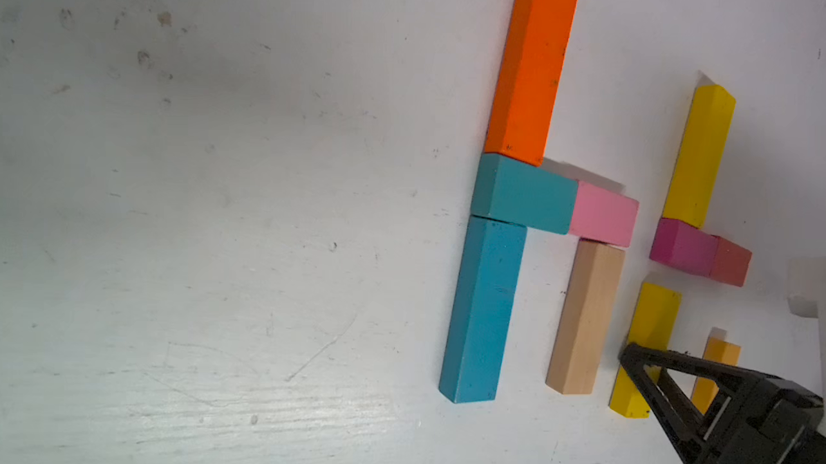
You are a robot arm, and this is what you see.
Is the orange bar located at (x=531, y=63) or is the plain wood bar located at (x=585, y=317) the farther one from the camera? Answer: That would be the plain wood bar.
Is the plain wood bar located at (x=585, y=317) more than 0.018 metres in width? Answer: yes
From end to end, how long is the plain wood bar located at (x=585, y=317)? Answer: Approximately 8.9 centimetres.
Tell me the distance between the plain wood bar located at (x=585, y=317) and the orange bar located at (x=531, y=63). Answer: Straight line: 14.3 centimetres.
